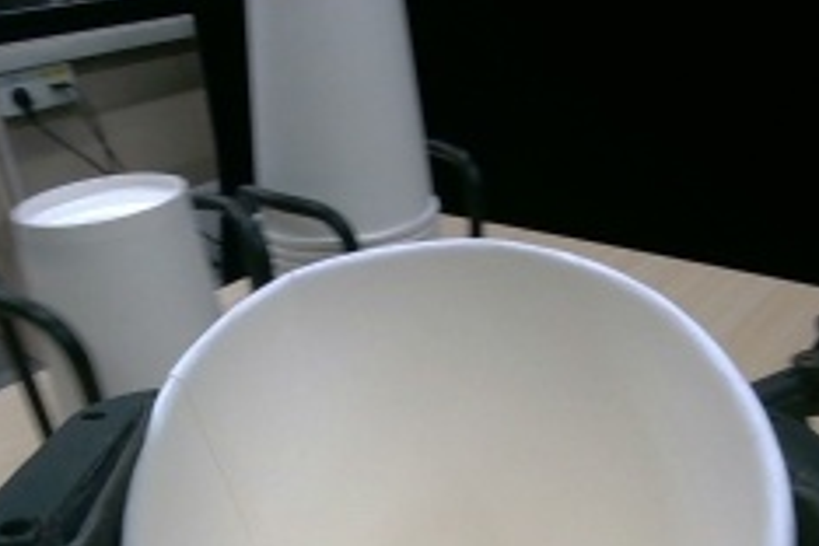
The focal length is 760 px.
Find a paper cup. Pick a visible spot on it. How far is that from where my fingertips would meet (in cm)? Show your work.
Where the fingertips would meet: at (425, 436), depth: about 11.4 cm
Paper cup: at (330, 78), depth: about 25.9 cm
Ahead = object depth - fingertip depth = 25.9 - 11.4 = 14.5 cm
Right of the fingertips: about -2.0 cm
Down from the fingertips: about -11.2 cm
Distance = sqrt(ahead^2 + right^2 + down^2) = sqrt(14.5^2 + (-2.0)^2 + (-11.2)^2) = 18.4 cm
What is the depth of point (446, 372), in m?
0.099
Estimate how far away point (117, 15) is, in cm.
126.8
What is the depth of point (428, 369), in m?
0.099
